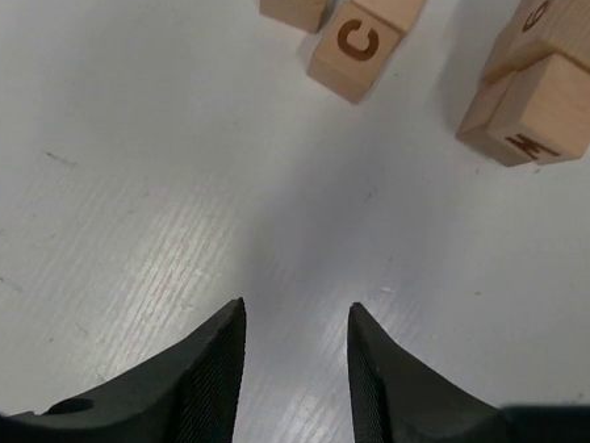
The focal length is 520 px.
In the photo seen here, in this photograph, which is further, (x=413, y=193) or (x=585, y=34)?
(x=413, y=193)

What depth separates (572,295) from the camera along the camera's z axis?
26.9cm

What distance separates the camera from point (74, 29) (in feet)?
0.829

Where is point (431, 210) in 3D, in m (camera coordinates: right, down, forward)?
(0.071, -0.005, 0.264)

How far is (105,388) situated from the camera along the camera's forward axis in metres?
0.086

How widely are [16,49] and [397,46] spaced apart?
184mm

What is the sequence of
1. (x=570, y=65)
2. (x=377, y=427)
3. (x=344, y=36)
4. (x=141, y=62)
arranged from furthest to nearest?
(x=141, y=62) → (x=344, y=36) → (x=570, y=65) → (x=377, y=427)

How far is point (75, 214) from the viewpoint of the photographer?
9.93 inches

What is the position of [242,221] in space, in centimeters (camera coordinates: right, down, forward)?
(-2.6, 0.0, 25.8)

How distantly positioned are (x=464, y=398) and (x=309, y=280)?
18.1 centimetres

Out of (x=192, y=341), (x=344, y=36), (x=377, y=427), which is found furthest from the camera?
(x=344, y=36)

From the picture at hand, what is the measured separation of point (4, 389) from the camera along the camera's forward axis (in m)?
0.250

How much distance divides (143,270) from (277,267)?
6.6cm

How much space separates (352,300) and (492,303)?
0.246ft

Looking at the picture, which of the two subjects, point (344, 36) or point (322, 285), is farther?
point (322, 285)

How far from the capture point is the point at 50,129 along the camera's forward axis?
0.252 metres

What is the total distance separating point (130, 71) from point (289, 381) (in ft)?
0.563

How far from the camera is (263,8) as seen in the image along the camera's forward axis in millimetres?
250

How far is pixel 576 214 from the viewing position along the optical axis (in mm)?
269

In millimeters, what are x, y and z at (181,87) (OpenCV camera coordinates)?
(-55, -65, 256)

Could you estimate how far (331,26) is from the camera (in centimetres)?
23.2

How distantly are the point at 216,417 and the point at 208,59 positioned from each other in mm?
192
